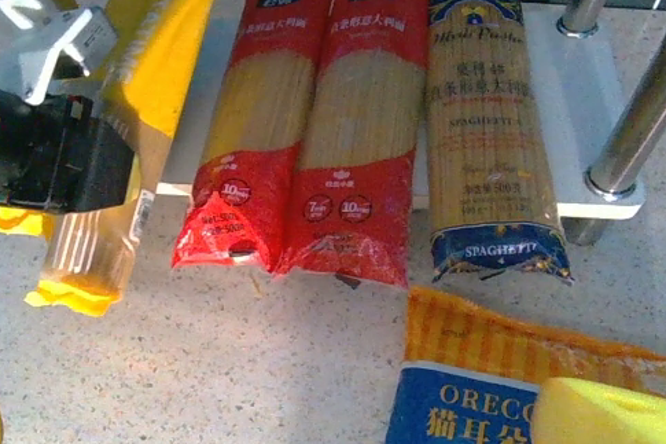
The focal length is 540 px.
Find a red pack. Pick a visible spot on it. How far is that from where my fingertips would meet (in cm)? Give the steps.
Where the fingertips would meet: at (264, 407), depth ≈ 9.3 cm
Red pack: at (346, 228), depth ≈ 33.4 cm
Forward = object depth - fingertip depth = 33.4 - 9.3 = 24.1 cm
Right of the fingertips ≈ 5.5 cm
Down from the fingertips ≈ -2.1 cm
Straight-line distance = √(forward² + right² + down²) = √(24.1² + 5.5² + (-2.1)²) = 24.8 cm
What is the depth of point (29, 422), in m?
0.40
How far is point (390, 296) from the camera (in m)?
0.41
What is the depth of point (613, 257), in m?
0.39
